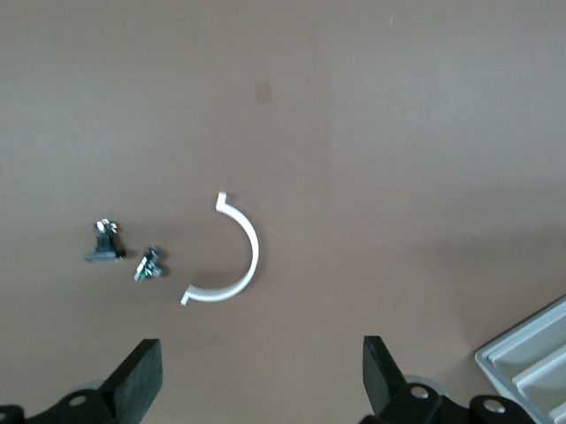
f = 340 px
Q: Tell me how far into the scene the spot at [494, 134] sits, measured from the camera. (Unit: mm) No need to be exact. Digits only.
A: 528
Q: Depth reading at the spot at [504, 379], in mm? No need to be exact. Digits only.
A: 529
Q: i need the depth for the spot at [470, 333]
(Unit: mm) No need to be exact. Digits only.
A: 589
